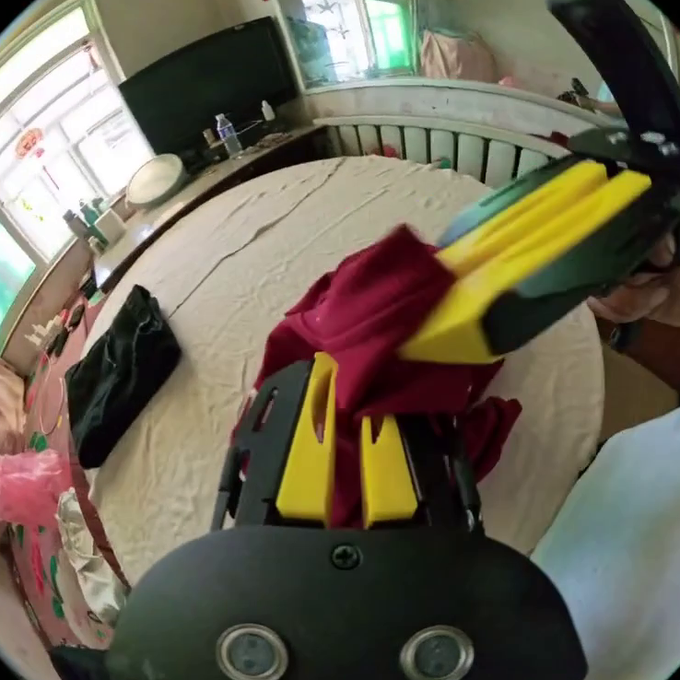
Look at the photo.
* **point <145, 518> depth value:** 30.5 centimeters.
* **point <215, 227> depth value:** 73.8 centimeters.
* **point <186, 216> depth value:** 87.3 centimeters.
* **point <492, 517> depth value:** 23.2 centimeters.
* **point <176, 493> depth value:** 32.2 centimeters.
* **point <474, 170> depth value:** 90.1 centimeters.
